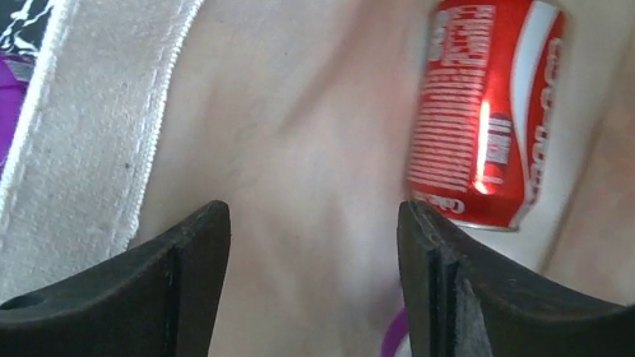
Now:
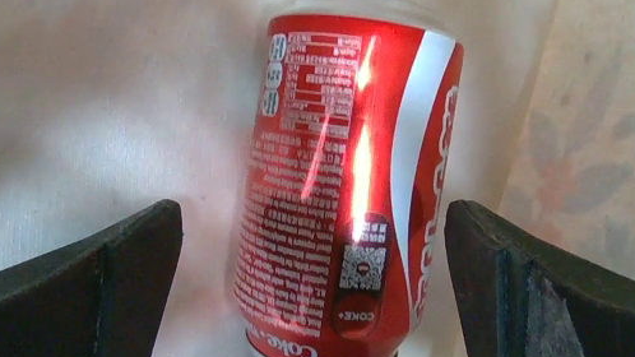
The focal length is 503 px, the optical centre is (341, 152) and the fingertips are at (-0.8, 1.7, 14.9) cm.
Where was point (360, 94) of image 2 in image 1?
[491, 40]
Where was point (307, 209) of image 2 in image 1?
[458, 111]
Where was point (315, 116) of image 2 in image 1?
[464, 55]
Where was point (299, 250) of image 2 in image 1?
[452, 137]
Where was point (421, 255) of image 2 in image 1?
[533, 149]
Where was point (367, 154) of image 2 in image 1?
[495, 76]
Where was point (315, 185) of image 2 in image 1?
[463, 96]
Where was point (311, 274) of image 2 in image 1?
[460, 151]
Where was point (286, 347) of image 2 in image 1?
[442, 202]
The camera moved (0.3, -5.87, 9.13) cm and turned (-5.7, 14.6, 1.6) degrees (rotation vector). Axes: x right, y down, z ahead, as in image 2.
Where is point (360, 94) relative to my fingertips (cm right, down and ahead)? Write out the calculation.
In image 1: (491, 40)
Lens distortion: small
Corrected for the turn = (491, 40) rotated by (5.7, -14.6, -1.6) degrees = (357, -11)
Disparity in y = -11 − 94 = -105 px
Pixels from centre = -11 − 152 = -163 px
Depth = (focal length × move down − pixels from centre × move ahead) / disparity = (503 × (-5.87) − (-163) × 9.13) / (-105) = (-2952.61 − (-1488.19)) / (-105) = -1464.42 / (-105) = 13.9 cm
Right of the camera = (x − centre x) × depth / focal length = (360 − 341) × 13.9 / 503 = 0.5 cm
Down from the camera = (y − centre y) × depth / focal length = (94 − 152) × 13.9 / 503 = -1.6 cm
Offset = (right, down, depth) − fingertips = (0.5, -1.6, 13.9) − (-0.8, 1.7, 14.9) = (1.3, -3.3, -1.0) cm
Between the fingers? no
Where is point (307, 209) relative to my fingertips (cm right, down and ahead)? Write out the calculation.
In image 1: (458, 111)
Lens distortion: small
Corrected for the turn = (458, 111) rotated by (5.7, -14.6, -1.6) degrees = (326, 60)
Disparity in y = 60 − 209 = -149 px
Pixels from centre = 60 − 152 = -92 px
Depth = (focal length × move down − pixels from centre × move ahead) / disparity = (503 × (-5.87) − (-92) × 9.13) / (-149) = (-2952.61 − (-839.96)) / (-149) = -2112.65 / (-149) = 14.2 cm
Right of the camera = (x − centre x) × depth / focal length = (307 − 341) × 14.2 / 503 = -1.0 cm
Down from the camera = (y − centre y) × depth / focal length = (209 − 152) × 14.2 / 503 = 1.6 cm
Offset = (right, down, depth) − fingertips = (-1.0, 1.6, 14.2) − (-0.8, 1.7, 14.9) = (-0.2, -0.1, -0.7) cm
Between the fingers? yes
